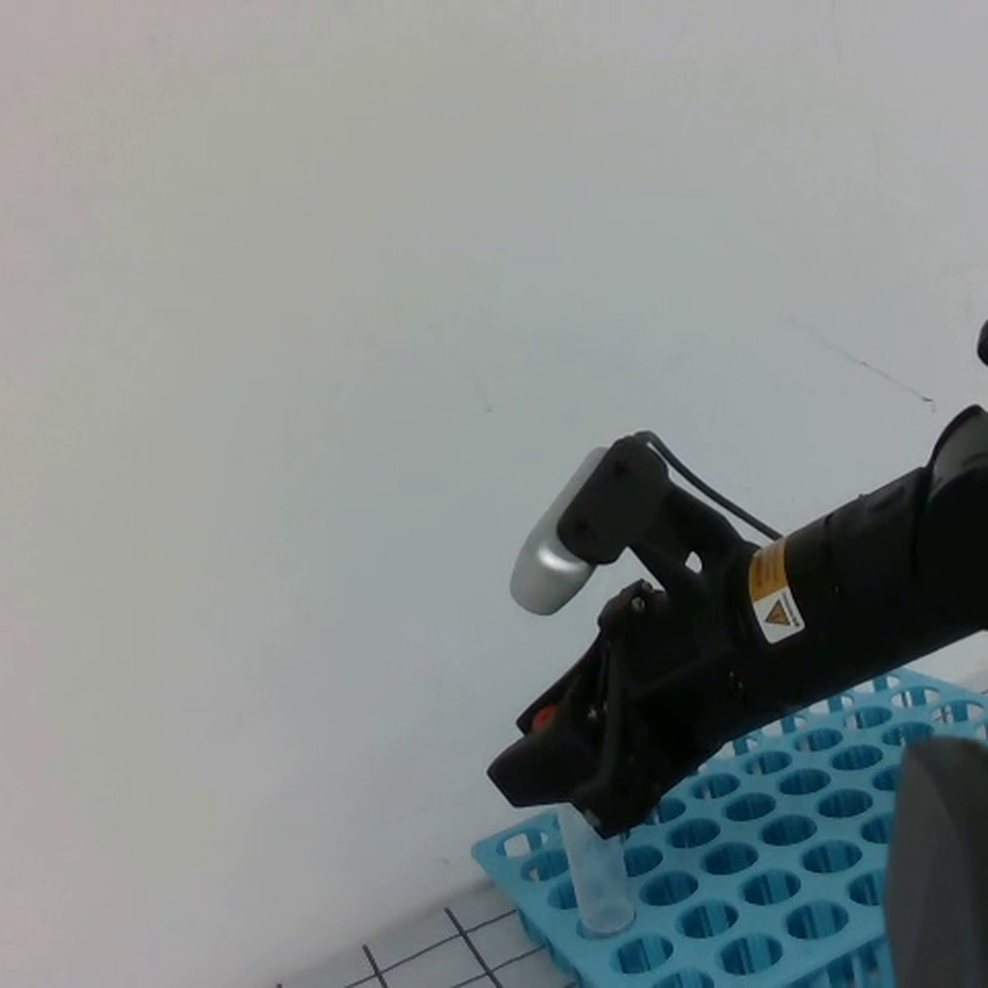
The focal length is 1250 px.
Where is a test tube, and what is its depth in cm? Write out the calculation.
Position in the image: (597, 865)
Opposite edges: (570, 873), (624, 861)
Apparent span = sqrt((624 - 570)**2 + (873 - 861)**2) = 55 px
Real span ~ 2.5 cm
Depth = focal length * real span / apparent span = 1250 * 2.5 / 55 = 56.8 cm
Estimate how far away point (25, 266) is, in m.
0.560
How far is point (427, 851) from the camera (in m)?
0.693
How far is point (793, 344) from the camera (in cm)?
73.1
